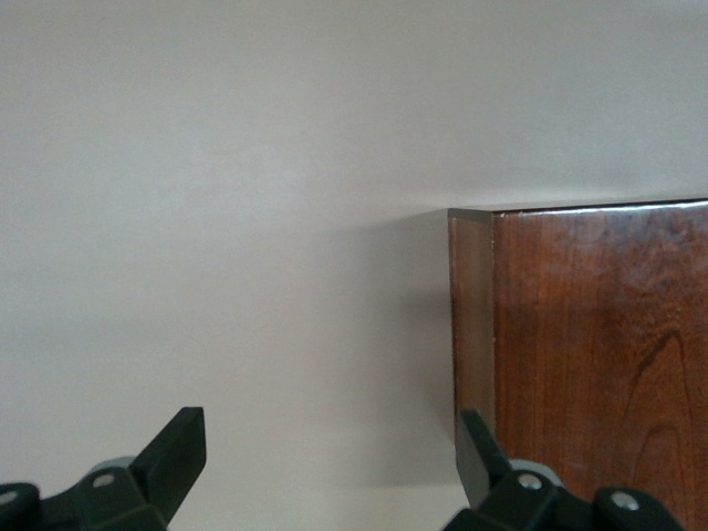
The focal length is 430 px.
Let me know the depth of the spot at pixel (x=62, y=271).
0.603 m.
Compared to the spot at pixel (x=641, y=438), how much farther from the lens is the spot at pixel (x=72, y=274)?
Just about 0.210 m.
Camera distance of the spot at pixel (x=313, y=196)?
0.577 m or so.
